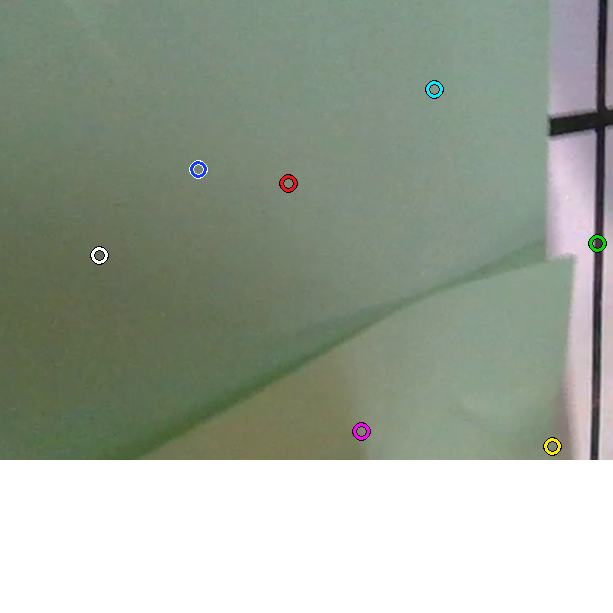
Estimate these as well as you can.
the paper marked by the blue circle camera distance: 72 mm
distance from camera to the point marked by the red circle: 80 mm
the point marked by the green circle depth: 128 mm
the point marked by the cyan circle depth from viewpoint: 94 mm
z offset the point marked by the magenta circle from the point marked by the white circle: 25 mm
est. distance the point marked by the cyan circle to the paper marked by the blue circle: 40 mm
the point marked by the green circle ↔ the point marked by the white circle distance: 102 mm
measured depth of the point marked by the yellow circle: 126 mm
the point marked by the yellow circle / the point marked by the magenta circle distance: 57 mm
